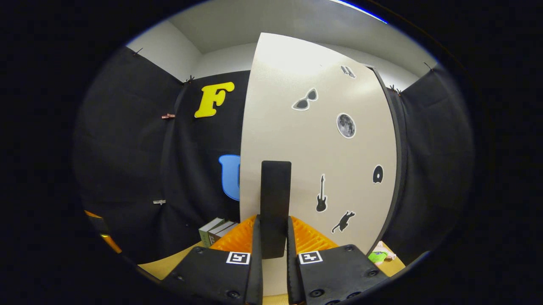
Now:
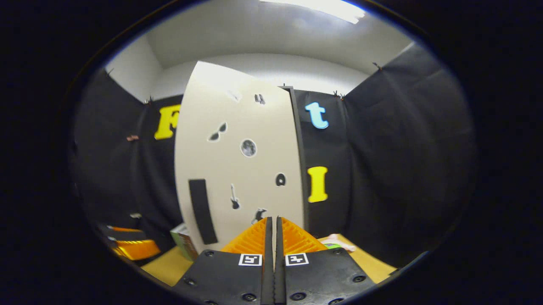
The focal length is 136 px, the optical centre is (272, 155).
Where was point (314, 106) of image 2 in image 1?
hidden
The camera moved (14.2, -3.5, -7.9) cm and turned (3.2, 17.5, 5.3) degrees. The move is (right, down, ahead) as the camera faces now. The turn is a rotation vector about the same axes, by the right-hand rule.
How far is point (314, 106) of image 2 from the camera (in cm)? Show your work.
Same point in image 1: hidden, so can't triangulate
Estimated depth ≈ 100.5 cm
